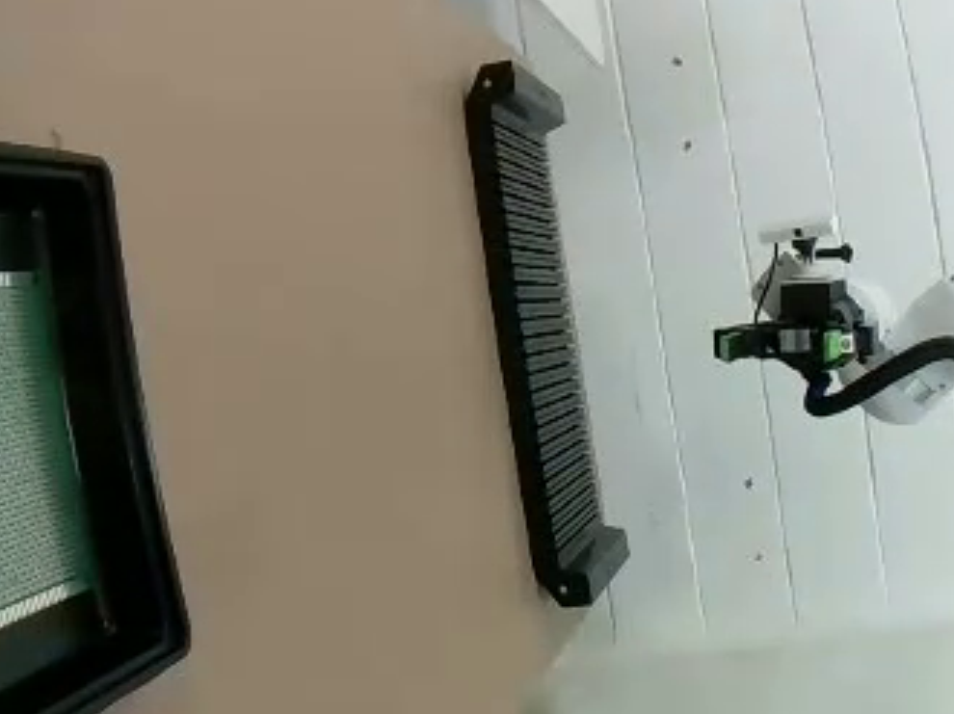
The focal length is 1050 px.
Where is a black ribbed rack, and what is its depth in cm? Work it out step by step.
Location: (510, 108)
Edges: (506, 65), (585, 606)
Size in the image = sqrt((585 - 506)^2 + (606 - 65)^2) = 547 px
True size ≈ 47.4 cm
Distance = focal length * true size / size in the image = 1050 * 47.4 / 547 = 91.0 cm
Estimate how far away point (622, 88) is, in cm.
204.0
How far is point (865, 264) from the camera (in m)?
2.009
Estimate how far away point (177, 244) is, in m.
0.430
